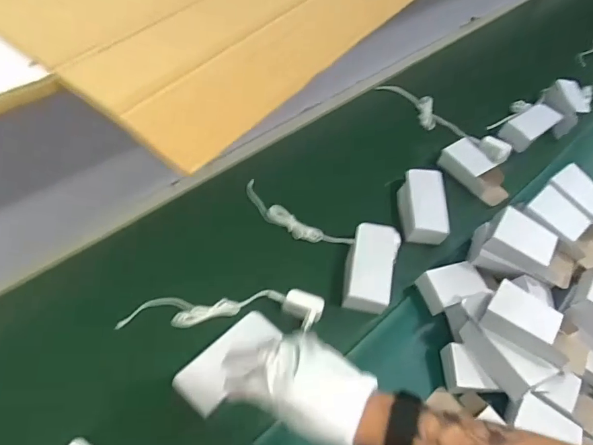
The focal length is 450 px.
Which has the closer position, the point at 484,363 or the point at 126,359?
the point at 484,363

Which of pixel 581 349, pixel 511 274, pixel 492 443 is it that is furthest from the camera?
pixel 511 274

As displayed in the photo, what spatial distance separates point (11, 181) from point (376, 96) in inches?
30.05

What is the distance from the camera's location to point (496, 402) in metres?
0.636

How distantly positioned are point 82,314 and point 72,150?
265mm

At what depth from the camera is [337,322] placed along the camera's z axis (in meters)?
0.739

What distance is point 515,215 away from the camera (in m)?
0.676

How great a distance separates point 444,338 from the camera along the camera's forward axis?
72.1cm

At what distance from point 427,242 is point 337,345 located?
24.4 centimetres

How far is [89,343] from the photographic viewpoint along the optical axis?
73.8 centimetres

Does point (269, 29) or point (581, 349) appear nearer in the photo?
point (269, 29)

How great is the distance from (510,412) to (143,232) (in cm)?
64.2

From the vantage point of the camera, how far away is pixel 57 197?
728 millimetres

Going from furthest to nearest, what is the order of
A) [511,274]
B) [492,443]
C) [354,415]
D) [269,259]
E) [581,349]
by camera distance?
[269,259] → [511,274] → [581,349] → [354,415] → [492,443]

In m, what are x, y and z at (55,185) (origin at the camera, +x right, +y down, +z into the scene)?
(-0.382, -0.059, 0.721)

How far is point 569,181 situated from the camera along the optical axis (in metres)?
0.776

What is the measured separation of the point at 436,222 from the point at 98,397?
0.630 m

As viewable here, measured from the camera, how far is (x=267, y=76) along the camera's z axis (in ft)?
1.084

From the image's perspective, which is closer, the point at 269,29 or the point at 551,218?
the point at 269,29

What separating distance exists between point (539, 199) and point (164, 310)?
656mm

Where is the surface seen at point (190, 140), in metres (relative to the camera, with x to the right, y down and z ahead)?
(-0.068, -0.053, 0.292)

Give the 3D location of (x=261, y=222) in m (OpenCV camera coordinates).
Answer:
(-0.063, -0.001, 0.828)

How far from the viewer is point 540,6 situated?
1.622 m
